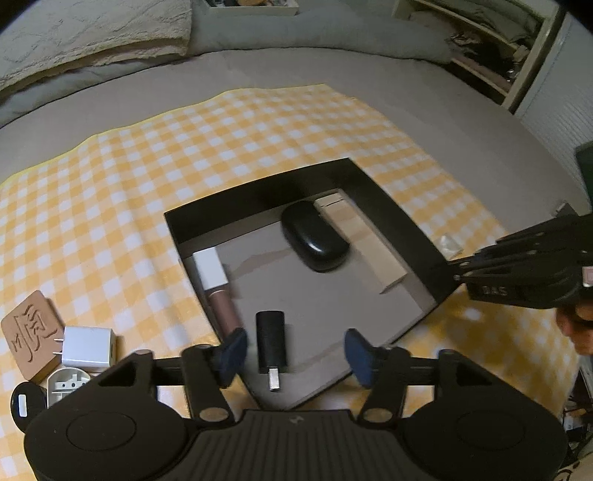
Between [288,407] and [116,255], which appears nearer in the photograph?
[288,407]

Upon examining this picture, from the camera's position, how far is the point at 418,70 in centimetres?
84.2

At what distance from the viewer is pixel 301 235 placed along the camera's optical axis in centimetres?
26.5

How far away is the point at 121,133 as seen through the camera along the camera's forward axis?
0.347 m

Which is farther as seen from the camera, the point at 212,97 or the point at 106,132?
the point at 212,97

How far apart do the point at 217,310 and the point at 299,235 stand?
106mm

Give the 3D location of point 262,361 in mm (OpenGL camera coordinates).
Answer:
(-25, -68, -198)

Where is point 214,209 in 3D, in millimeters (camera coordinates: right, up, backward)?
(-72, 54, -235)

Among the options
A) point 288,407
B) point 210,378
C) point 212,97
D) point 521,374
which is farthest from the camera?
point 212,97

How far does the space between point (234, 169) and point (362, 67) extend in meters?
0.715

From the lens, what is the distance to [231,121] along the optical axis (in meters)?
0.392

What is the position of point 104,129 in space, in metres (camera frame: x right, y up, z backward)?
(-0.341, 0.252, -0.358)

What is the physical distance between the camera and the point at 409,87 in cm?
68.2

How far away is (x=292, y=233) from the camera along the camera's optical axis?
0.269 meters

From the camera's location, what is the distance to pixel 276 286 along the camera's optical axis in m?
0.260

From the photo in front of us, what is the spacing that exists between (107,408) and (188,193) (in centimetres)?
29.6

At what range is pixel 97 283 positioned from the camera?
0.747ft

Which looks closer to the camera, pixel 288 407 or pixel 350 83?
pixel 288 407

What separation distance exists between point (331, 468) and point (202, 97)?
576 mm

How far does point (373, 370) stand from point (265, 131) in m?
0.396

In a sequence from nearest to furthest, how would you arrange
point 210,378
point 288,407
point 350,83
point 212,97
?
point 210,378
point 288,407
point 212,97
point 350,83

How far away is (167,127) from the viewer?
36.9 cm

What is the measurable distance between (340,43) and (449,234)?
2.977 feet
